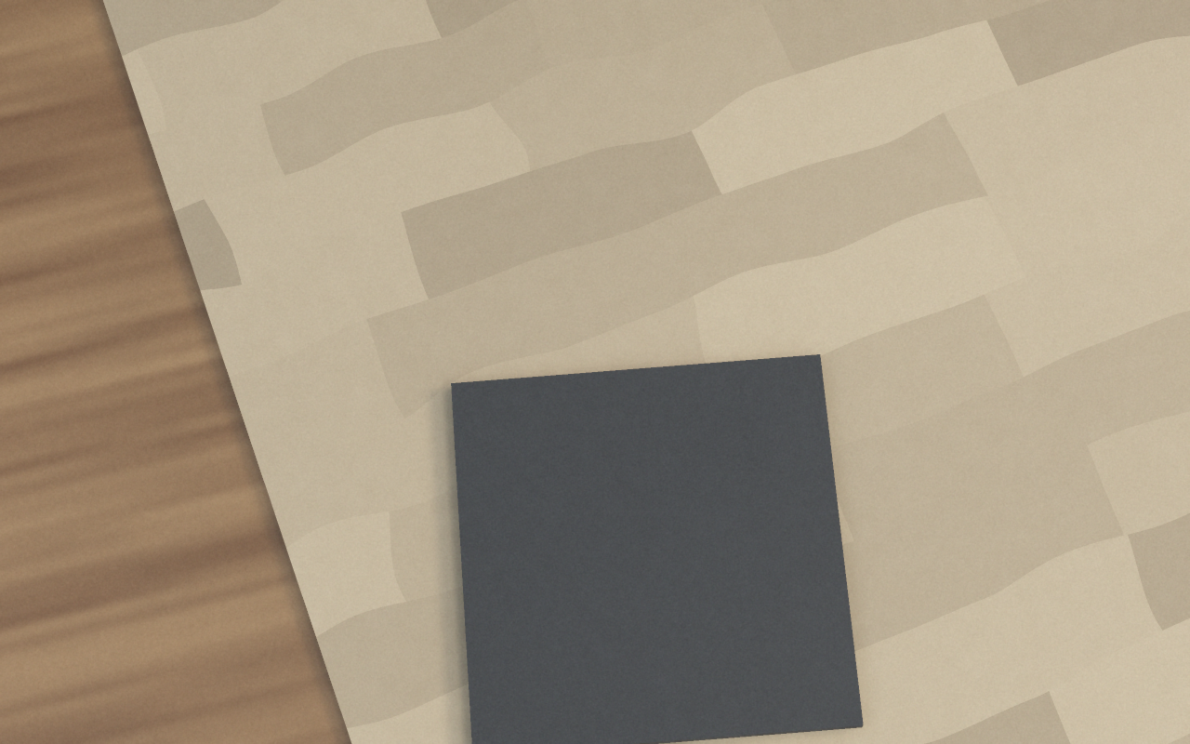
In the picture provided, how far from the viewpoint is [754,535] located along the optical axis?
0.33 m

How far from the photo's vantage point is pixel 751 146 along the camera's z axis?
354mm

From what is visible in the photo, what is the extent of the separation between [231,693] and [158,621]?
1.7 cm

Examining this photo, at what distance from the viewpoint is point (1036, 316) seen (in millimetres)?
344

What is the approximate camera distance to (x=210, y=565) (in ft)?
1.10

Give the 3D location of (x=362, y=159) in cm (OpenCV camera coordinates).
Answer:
(-4.0, -3.7, 35.5)

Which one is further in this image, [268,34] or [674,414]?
[268,34]

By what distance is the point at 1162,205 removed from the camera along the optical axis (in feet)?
1.15

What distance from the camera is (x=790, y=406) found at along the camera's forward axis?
13.28 inches

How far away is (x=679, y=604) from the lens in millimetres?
328

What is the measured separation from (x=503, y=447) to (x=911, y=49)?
10.1 cm

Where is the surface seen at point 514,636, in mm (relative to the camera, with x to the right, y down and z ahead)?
(-13, 42, 327)

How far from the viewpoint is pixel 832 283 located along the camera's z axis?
0.35 meters

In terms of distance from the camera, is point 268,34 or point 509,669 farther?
point 268,34

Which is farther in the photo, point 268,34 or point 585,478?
point 268,34

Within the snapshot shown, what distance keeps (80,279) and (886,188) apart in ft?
0.46

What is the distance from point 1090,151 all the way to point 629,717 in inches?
4.96
